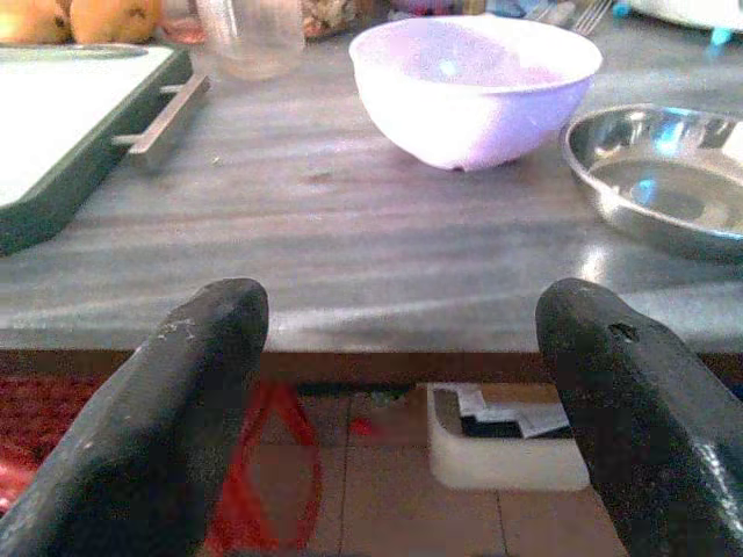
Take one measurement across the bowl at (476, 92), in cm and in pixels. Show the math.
True span ≈ 11.4 cm
Edge pixels: (360, 96), (587, 89)
Apparent span = sqrt((587 - 360)^2 + (96 - 89)^2) = 227 px
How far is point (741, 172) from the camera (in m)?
0.246
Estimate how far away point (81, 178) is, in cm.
22.9
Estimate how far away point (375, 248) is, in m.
0.209
